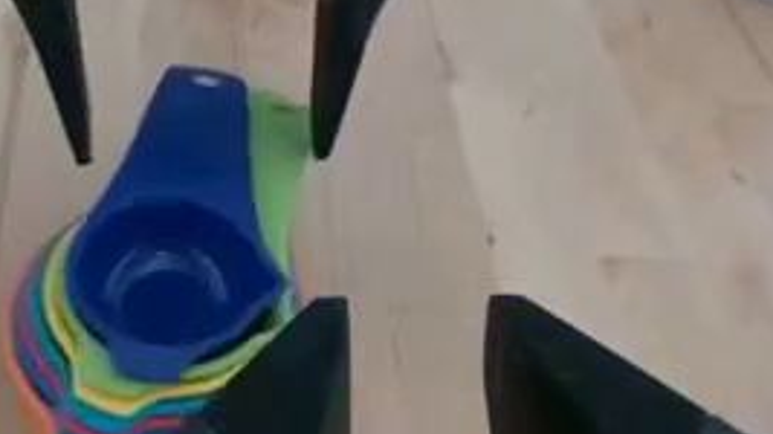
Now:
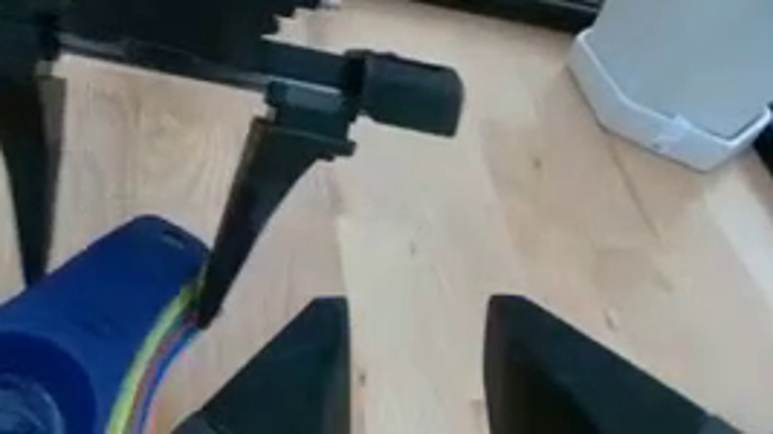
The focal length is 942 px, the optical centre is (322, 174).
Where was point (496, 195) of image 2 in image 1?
[609, 56]
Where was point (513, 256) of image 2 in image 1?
[631, 116]
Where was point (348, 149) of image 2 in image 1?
moved
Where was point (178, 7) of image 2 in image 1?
moved
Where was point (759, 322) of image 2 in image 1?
out of view
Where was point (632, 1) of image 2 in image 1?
out of view
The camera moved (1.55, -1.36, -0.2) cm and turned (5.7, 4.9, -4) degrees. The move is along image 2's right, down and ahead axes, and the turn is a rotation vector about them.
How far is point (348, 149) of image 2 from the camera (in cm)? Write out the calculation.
In image 1: it moved, so can't triangulate
Estimated depth ≈ 27.9 cm
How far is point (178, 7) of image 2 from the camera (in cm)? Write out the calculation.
In image 1: it moved, so can't triangulate
Estimated depth ≈ 23.8 cm
